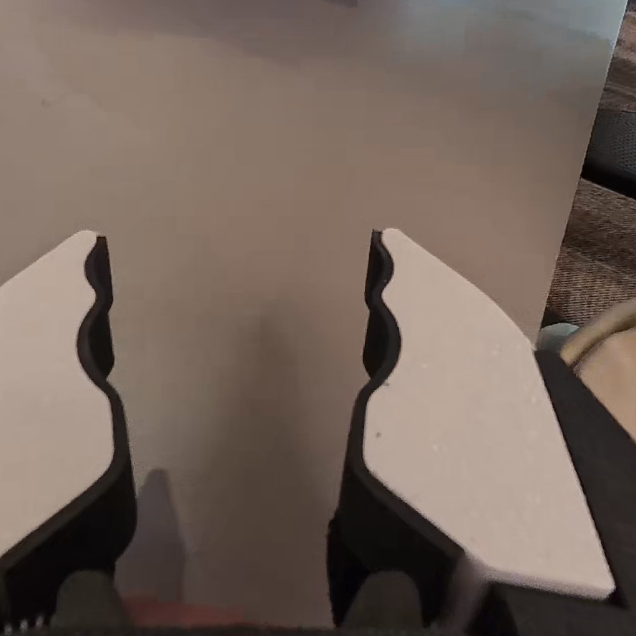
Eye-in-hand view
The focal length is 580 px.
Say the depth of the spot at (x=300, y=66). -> The distance from the camera to the spot at (x=300, y=66) is 31.8 cm.
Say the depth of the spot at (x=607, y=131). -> The distance from the camera to the spot at (x=607, y=131) is 39.5 cm.
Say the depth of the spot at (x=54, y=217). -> The distance from the camera to the spot at (x=54, y=217) is 22.7 cm.
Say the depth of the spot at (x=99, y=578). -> The distance from the camera to the spot at (x=99, y=578) is 5.9 cm.
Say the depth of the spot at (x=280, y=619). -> The distance from the camera to the spot at (x=280, y=619) is 16.5 cm.
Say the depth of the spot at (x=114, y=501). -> The distance from the camera to the spot at (x=114, y=501) is 7.0 cm.
